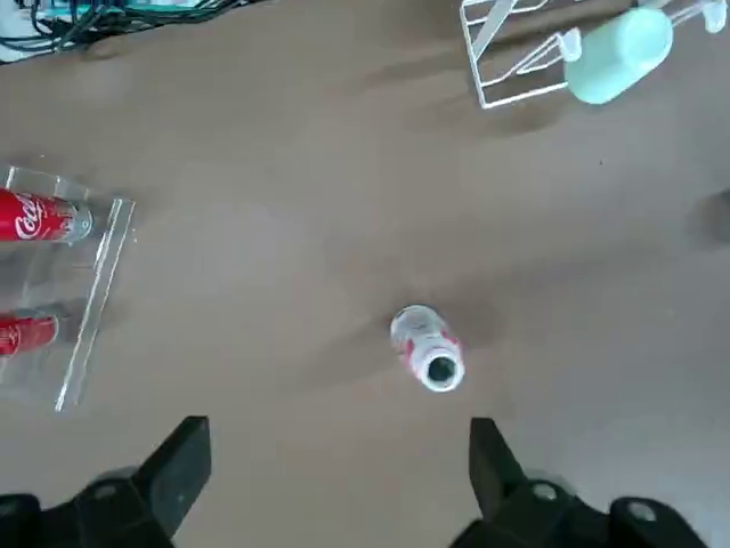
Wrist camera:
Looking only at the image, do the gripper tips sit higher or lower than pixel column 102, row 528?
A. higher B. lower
A
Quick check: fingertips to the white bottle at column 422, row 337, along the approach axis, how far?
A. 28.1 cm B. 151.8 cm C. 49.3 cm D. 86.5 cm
A
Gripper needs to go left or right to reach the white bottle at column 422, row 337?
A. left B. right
B
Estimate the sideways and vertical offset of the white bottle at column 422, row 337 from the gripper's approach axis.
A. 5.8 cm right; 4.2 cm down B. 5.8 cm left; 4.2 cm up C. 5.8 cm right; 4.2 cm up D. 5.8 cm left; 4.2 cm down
A
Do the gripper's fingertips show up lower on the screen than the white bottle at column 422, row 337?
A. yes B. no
A
